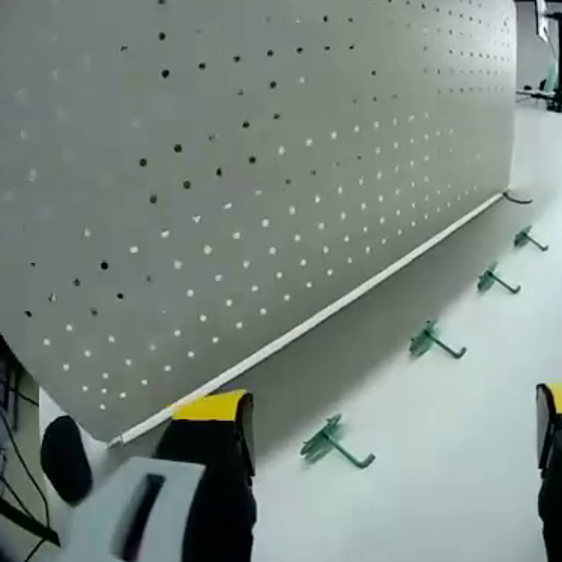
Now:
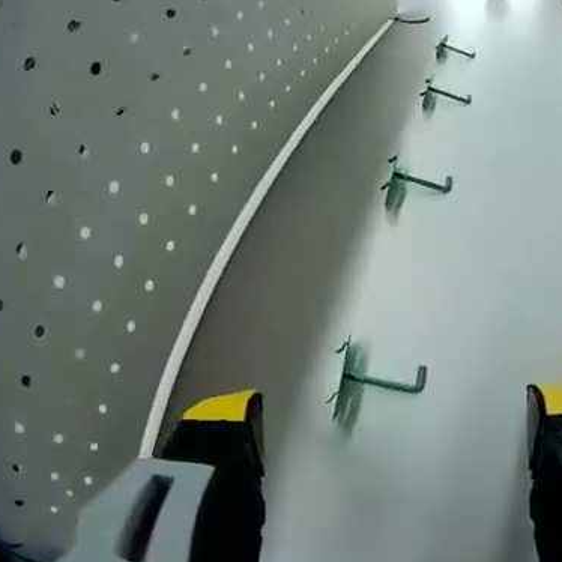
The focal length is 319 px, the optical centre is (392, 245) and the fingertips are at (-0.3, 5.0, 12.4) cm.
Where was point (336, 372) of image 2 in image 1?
[321, 431]
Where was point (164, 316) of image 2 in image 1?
[212, 358]
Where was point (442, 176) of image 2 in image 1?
[459, 346]
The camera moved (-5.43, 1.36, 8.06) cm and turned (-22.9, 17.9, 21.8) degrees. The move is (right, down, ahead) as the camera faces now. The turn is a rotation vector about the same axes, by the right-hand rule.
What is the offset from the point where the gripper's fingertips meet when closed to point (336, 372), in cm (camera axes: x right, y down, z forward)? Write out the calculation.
In image 1: (321, 431)
Lens distortion: too large to triangulate
Estimated depth: about 15.7 cm
Right of the camera: about -2.9 cm
Down from the camera: about 6.7 cm
Offset = (right, down, depth) - fingertips = (-2.9, 6.7, 15.7) - (-0.3, 5.0, 12.4) = (-2.6, 1.7, 3.3) cm
If I closed now, would that point be between the fingertips? no
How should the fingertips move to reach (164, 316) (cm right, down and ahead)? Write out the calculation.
In image 1: (212, 358)
Lens distortion: too large to triangulate
Estimated depth: about 14.8 cm
Right of the camera: about -13.3 cm
Down from the camera: about 4.1 cm
Offset = (right, down, depth) - fingertips = (-13.3, 4.1, 14.8) - (-0.3, 5.0, 12.4) = (-13.0, -0.9, 2.4) cm
If I closed now, would that point be between the fingertips? no
